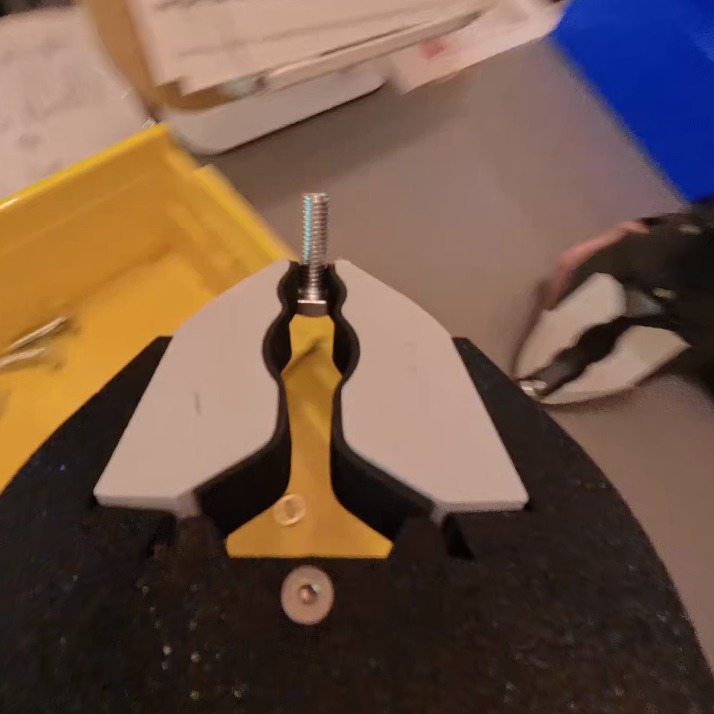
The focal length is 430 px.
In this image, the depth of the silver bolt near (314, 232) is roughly 12cm.
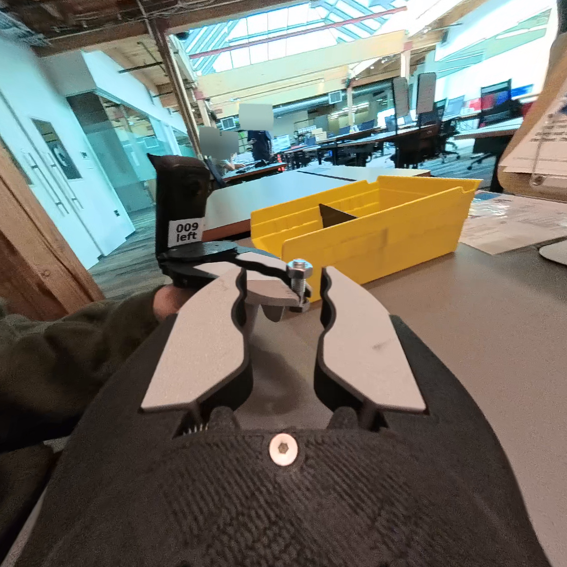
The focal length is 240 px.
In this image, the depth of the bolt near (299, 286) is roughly 17cm.
